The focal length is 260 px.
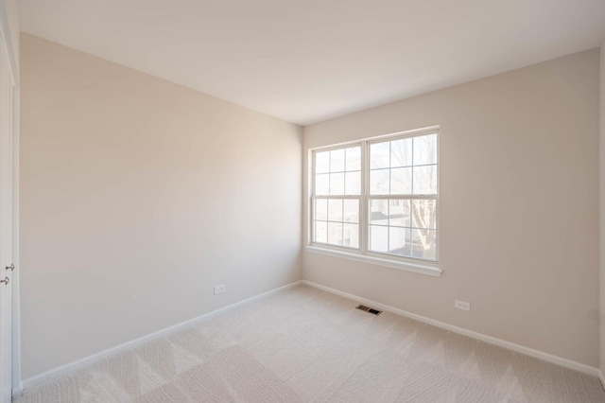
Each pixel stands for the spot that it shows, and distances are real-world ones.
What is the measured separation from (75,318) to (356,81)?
10.9 ft

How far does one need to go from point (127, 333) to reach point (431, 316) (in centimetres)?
313

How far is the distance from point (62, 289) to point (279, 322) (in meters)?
2.00

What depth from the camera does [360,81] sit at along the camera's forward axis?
2.67m

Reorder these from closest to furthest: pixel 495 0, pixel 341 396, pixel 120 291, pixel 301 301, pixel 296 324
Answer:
1. pixel 495 0
2. pixel 341 396
3. pixel 120 291
4. pixel 296 324
5. pixel 301 301

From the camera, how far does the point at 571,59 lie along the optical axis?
2156mm

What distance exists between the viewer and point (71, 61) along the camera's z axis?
212 centimetres

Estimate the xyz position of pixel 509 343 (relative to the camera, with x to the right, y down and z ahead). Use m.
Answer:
(1.93, 1.33, 2.44)

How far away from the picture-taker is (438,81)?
2.66 meters

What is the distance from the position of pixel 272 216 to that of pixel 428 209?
2060 millimetres

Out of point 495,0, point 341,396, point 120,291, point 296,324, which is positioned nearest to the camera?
point 495,0

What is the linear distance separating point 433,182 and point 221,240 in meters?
2.61

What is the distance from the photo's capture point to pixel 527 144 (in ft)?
7.72

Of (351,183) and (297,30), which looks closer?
(297,30)

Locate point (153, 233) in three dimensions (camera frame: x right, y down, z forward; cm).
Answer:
(-150, 32, 261)

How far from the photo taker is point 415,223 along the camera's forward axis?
3.14m

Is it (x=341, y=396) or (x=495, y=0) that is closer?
(x=495, y=0)

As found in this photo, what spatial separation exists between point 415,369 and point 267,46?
291 cm

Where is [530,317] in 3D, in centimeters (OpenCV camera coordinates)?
(206, 104, 234)

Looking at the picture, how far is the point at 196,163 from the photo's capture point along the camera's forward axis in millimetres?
2924

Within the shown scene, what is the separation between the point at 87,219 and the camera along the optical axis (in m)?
2.21

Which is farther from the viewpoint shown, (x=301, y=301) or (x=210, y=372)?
(x=301, y=301)

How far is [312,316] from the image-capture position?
10.2 feet
